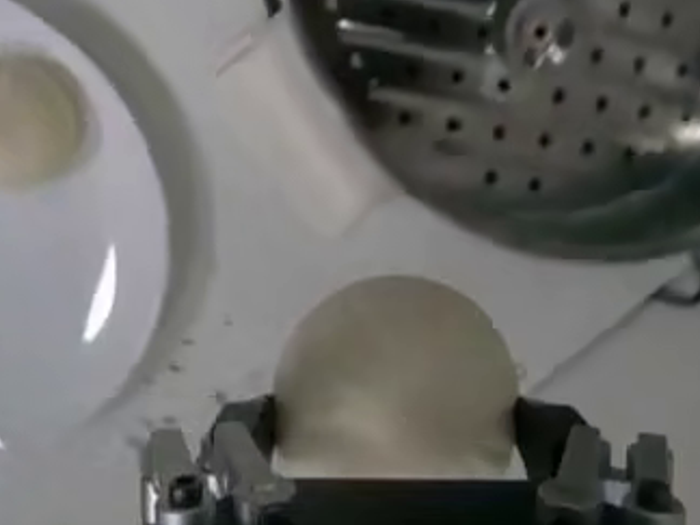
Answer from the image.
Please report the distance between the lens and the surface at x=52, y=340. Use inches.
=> 18.8
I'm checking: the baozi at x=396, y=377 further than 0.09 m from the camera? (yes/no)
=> yes
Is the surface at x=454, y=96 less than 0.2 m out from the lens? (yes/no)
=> no
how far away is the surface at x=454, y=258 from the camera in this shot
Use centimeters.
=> 52.4
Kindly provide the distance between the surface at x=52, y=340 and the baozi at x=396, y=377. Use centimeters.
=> 33.5
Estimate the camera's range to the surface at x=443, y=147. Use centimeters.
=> 35.8
